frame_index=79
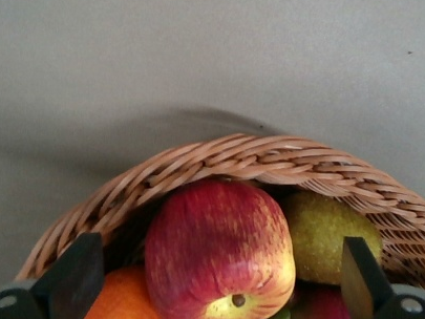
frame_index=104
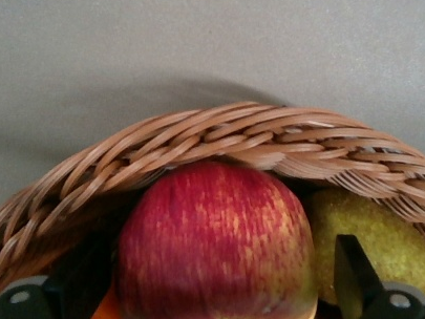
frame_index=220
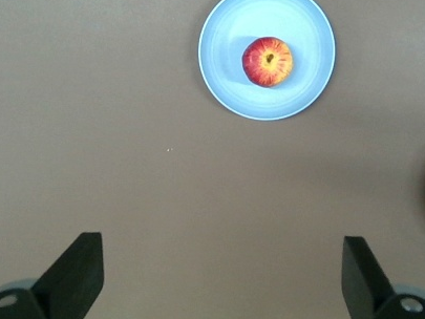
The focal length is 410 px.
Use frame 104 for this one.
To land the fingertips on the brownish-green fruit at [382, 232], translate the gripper 6.6 centimetres to the right, 0.9 centimetres up and 0.5 centimetres forward.
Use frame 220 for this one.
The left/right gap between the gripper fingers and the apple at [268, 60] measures 3.6 centimetres to the right.
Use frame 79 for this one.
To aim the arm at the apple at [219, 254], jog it 0.2 centimetres to the left and 0.0 centimetres up.
